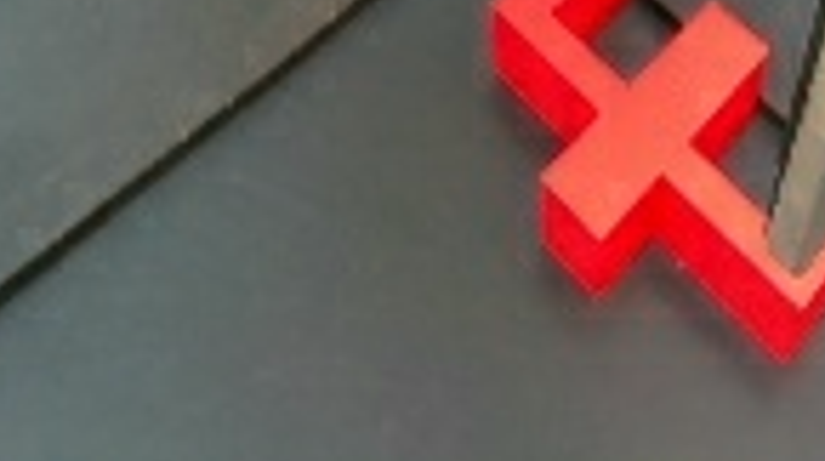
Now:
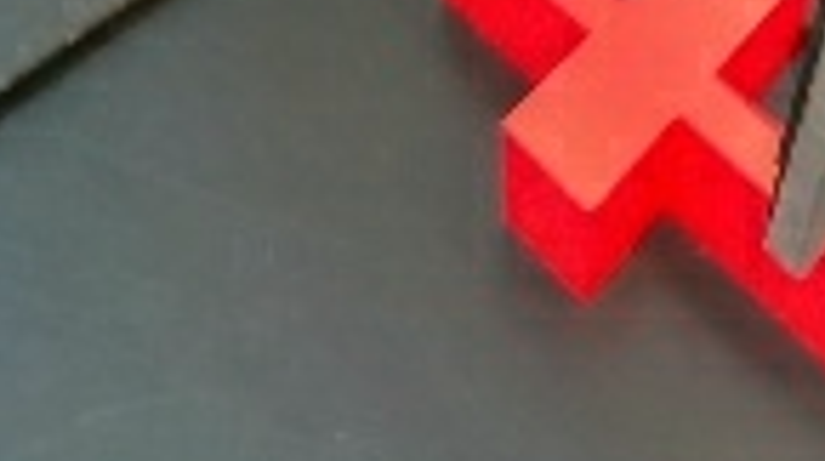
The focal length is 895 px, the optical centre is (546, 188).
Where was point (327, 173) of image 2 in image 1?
[414, 205]
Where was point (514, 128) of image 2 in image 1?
[548, 179]
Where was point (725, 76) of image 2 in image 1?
[695, 144]
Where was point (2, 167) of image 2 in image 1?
[184, 197]
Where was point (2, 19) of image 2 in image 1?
[183, 91]
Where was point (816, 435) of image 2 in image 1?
[753, 394]
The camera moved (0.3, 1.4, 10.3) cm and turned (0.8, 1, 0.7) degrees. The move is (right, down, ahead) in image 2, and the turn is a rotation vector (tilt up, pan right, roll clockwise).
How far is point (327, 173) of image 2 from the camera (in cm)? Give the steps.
Match in image 1: (414, 205)
Lens distortion: small
Corrected for the turn = (414, 205) rotated by (-0.8, -1, -0.7) degrees = (398, 219)
Shift in x = 398 - 327 = 71 px
Pixels from centre = 398 - 546 = -148 px
Depth = (focal length × move right - pixels from centre × move ahead) / shift = (895 × 0.3 - (-148) × 10.3) / 71 = (268.5 - (-1524.4)) / 71 = 1792.9 / 71 = 25.3 cm
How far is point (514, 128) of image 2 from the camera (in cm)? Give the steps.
Match in image 1: (548, 179)
Lens distortion: small, but non-square pixels can throw off triangulation
Depth by eye ≈ 22.3 cm
